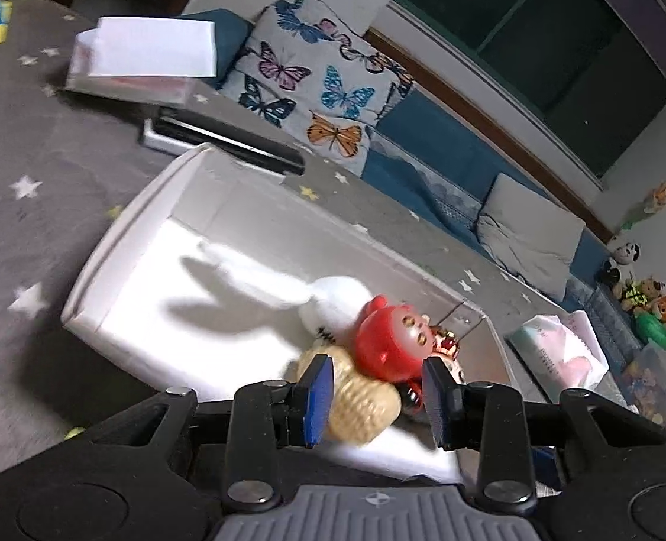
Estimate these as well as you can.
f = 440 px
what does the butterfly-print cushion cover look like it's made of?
It looks like it's made of fabric.

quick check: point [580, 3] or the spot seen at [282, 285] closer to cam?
The spot seen at [282, 285] is closest.

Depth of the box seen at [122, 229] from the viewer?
It's roughly 0.19 m from the lens.

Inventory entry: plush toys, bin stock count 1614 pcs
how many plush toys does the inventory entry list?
The entry lists 1614 pcs.

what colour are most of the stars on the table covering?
White or silvery

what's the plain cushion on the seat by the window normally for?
It's normally for resting or leaning against while sitting.

